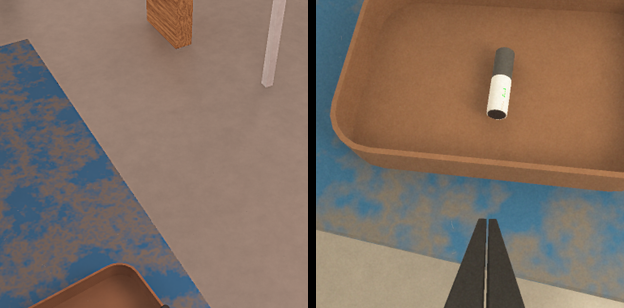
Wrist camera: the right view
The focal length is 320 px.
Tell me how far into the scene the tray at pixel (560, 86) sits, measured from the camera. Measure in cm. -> Maybe 30.0 centimeters.
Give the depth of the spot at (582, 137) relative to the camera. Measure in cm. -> It's about 27.8 centimeters away.
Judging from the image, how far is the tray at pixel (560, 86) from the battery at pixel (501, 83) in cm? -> Approximately 5.8 centimeters.
